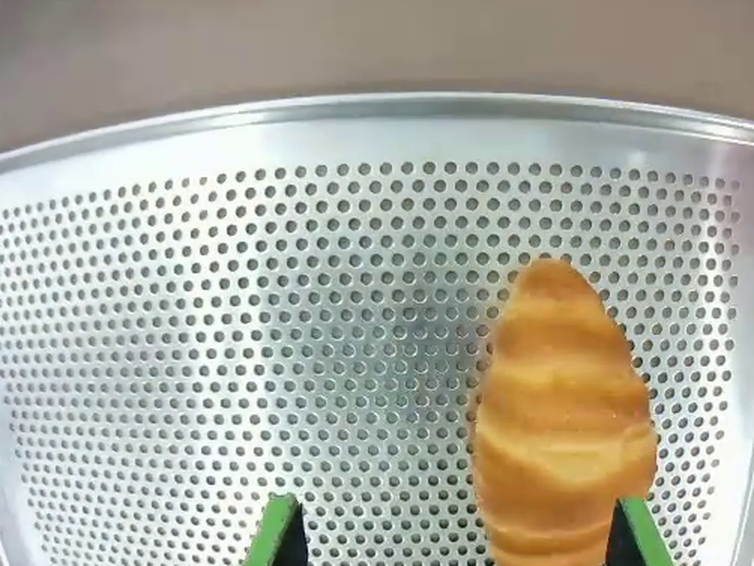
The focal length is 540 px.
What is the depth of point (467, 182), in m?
0.199
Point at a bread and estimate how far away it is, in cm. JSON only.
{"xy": [563, 439], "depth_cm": 17.3}
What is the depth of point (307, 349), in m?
0.210
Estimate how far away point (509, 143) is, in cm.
19.7
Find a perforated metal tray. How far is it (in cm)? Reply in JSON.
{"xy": [239, 304], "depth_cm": 20.5}
